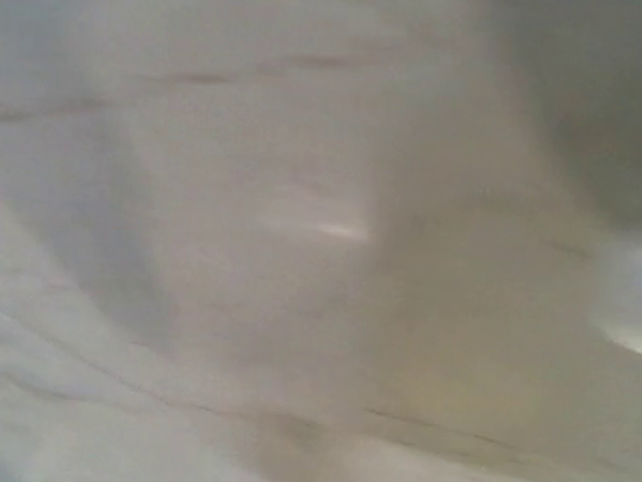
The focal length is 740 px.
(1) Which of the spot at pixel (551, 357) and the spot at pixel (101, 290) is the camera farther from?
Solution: spot at pixel (101, 290)
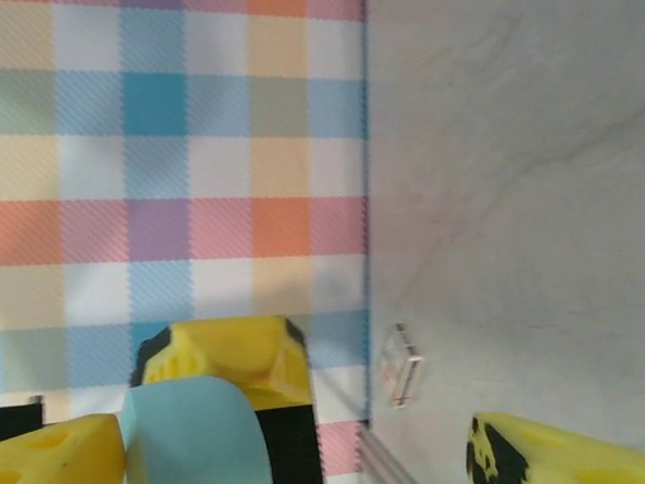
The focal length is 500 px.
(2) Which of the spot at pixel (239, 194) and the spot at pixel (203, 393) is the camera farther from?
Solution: spot at pixel (239, 194)
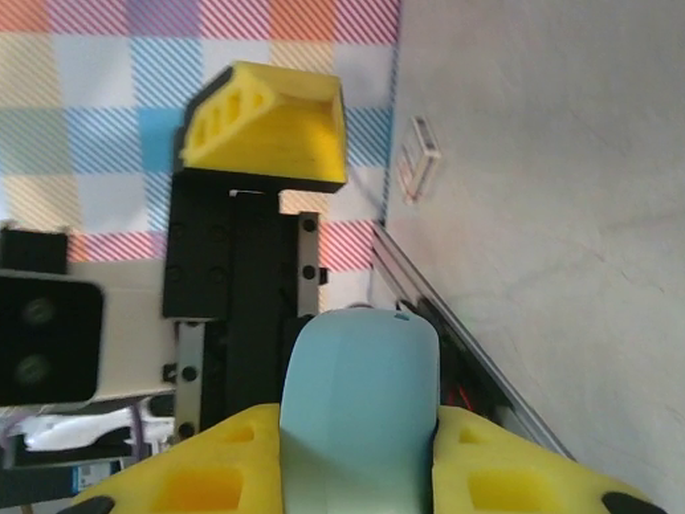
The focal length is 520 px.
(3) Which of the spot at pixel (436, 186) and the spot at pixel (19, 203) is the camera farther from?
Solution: spot at pixel (19, 203)
